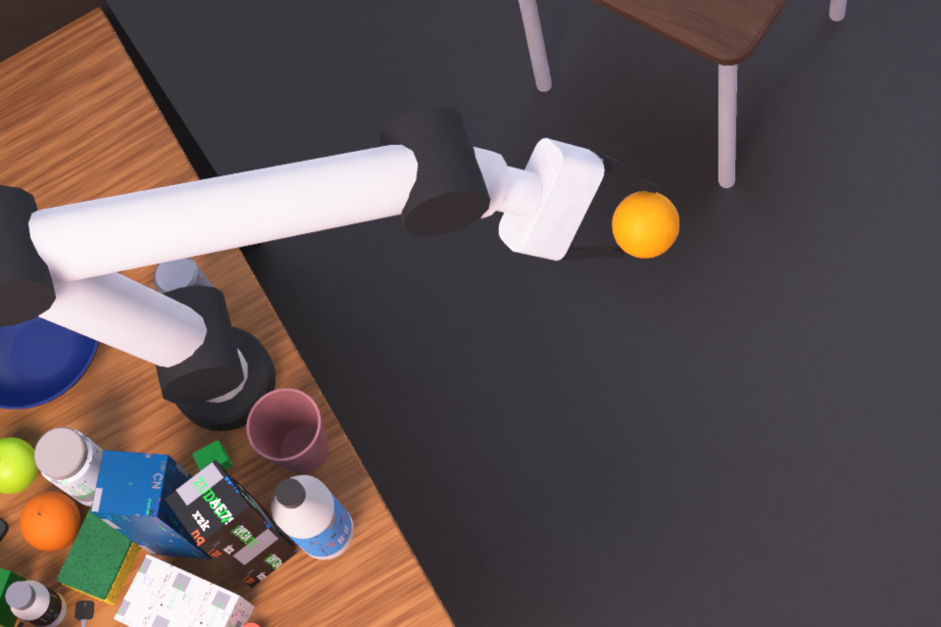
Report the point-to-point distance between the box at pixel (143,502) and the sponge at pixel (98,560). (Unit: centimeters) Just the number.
20

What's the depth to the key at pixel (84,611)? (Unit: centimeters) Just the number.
192

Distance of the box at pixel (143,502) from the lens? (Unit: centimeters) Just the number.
174

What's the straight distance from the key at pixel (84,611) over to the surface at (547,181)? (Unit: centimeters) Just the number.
73

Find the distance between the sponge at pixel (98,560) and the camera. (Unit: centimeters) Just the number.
190

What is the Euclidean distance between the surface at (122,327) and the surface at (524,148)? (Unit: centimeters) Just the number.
138

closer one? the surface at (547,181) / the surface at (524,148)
surface at (547,181)

